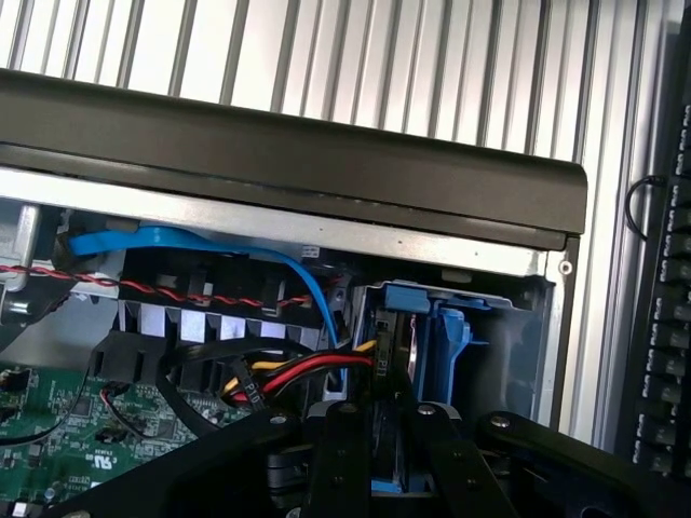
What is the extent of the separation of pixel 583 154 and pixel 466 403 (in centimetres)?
23.6

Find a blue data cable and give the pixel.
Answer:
(290, 266)

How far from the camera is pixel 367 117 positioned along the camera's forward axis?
333 mm

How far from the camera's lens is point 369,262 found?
0.570 feet

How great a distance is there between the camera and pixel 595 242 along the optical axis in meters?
0.330

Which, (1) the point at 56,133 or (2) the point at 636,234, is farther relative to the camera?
(2) the point at 636,234

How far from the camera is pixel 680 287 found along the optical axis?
0.973ft

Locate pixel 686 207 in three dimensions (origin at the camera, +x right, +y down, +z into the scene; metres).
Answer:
(0.243, -0.040, 0.299)

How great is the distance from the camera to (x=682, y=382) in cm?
28.8

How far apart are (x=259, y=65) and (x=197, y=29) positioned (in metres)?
0.056

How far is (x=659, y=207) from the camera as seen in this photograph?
12.63 inches

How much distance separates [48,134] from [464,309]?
180 mm

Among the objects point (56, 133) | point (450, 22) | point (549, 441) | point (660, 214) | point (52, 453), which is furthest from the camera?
point (450, 22)

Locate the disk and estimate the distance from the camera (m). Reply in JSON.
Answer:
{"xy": [393, 342], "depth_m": 0.165}

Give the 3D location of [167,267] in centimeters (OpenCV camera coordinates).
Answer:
(-8.9, 0.2, 21.2)

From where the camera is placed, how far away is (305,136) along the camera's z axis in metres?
0.151

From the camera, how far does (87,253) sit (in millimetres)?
165

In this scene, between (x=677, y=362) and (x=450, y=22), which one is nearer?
(x=677, y=362)

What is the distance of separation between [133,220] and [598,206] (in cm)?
33.1
